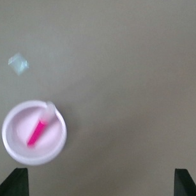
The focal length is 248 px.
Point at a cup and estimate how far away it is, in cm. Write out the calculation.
Pixel: (14, 148)
Edge pixels: (19, 104), (48, 161)
Apparent span = sqrt((48 - 19)^2 + (161 - 104)^2) = 64 px
True span ≈ 10.7 cm
Distance from the camera = focal length * true span / apparent span = 248 * 10.7 / 64 = 41.5 cm
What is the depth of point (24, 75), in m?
0.46
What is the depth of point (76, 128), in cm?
47.5
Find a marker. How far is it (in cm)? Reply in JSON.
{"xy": [37, 130], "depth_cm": 41.5}
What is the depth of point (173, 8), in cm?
54.9
